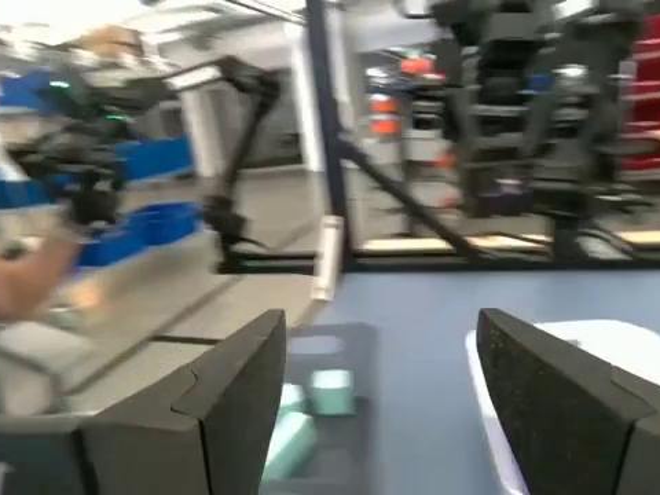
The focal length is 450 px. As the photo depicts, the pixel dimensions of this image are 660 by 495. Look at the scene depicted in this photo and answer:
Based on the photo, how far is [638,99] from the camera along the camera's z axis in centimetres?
350.9

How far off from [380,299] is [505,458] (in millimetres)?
404

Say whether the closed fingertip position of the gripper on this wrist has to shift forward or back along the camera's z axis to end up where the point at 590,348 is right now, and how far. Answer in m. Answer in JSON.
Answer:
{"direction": "forward", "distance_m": 0.258}

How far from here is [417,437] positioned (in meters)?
0.378

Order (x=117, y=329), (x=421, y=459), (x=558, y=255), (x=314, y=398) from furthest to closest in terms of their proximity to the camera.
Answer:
(x=117, y=329)
(x=558, y=255)
(x=314, y=398)
(x=421, y=459)

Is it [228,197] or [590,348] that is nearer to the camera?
[590,348]

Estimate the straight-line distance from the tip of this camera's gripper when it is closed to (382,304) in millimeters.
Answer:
545

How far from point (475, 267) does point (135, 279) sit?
362.2cm

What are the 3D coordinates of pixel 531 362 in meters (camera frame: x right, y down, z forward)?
(0.037, 0.021, 0.080)

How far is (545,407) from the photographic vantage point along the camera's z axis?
0.249 feet

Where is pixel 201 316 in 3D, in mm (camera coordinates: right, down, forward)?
(-817, 442, 2833)

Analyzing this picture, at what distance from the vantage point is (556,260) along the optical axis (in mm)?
676

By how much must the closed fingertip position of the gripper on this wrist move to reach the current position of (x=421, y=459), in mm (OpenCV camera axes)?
(61, 152, 245)

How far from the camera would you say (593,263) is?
0.656 meters

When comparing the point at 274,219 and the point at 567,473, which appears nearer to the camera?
the point at 567,473

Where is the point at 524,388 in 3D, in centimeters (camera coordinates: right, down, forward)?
(3.7, 2.7, 8.3)

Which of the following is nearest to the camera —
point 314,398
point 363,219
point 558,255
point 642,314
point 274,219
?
point 314,398

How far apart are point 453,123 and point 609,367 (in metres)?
0.417

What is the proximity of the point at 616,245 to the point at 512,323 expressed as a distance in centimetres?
70.0

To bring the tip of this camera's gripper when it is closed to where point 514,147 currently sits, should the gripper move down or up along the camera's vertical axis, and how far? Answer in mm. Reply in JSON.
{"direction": "up", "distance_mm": 116}

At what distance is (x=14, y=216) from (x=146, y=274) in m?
1.244

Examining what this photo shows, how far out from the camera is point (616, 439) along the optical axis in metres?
0.059

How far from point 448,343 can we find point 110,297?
11.354 feet

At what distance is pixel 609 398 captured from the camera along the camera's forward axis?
6.2cm

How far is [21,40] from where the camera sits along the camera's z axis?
2968 mm

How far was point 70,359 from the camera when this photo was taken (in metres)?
0.838

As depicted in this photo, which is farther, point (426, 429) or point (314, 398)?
point (314, 398)
